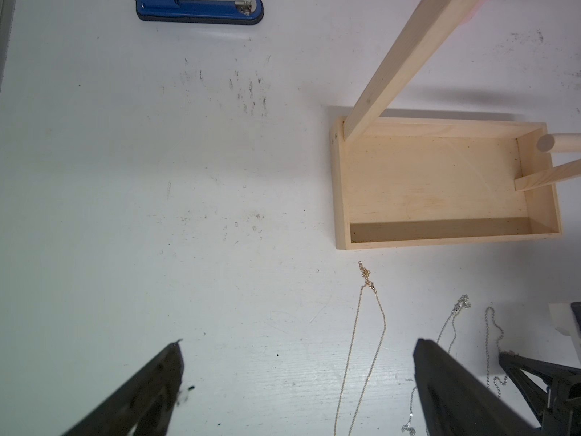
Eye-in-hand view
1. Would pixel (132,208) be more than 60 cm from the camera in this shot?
no
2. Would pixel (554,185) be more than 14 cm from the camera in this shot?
yes
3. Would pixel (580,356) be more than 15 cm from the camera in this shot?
yes
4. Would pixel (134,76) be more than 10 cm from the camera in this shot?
yes
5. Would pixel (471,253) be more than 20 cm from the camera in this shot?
yes
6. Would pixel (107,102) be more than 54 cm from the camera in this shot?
no
